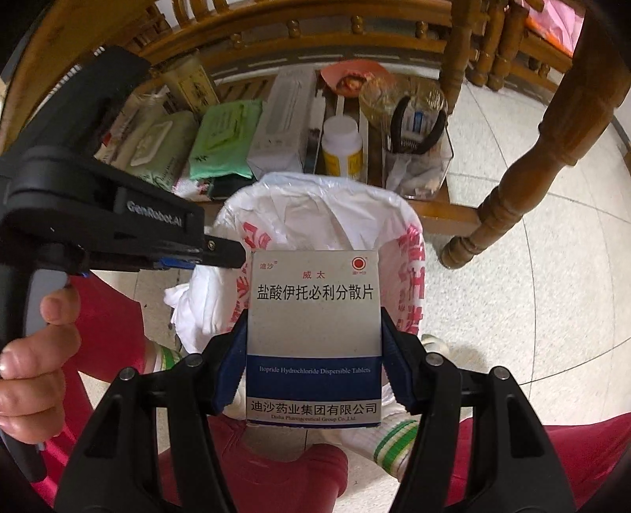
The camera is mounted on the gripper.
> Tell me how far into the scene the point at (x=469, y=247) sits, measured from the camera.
32.5 centimetres.
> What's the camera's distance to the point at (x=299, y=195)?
26.3 centimetres.
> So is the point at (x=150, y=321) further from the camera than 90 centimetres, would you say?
No.
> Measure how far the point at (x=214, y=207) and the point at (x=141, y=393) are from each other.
32.6 centimetres.
